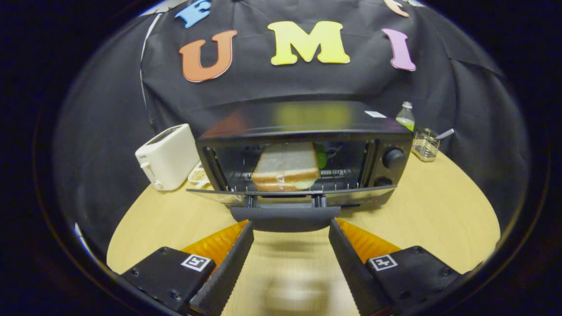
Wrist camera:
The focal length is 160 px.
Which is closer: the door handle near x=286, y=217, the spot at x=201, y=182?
the door handle near x=286, y=217
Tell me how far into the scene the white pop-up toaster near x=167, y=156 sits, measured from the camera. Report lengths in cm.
38.5 centimeters
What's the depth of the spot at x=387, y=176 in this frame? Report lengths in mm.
203 millimeters
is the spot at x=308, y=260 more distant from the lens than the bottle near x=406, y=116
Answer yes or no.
no
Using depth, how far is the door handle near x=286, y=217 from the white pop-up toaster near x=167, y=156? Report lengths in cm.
42.6 centimeters
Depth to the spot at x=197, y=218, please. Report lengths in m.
0.304 meters
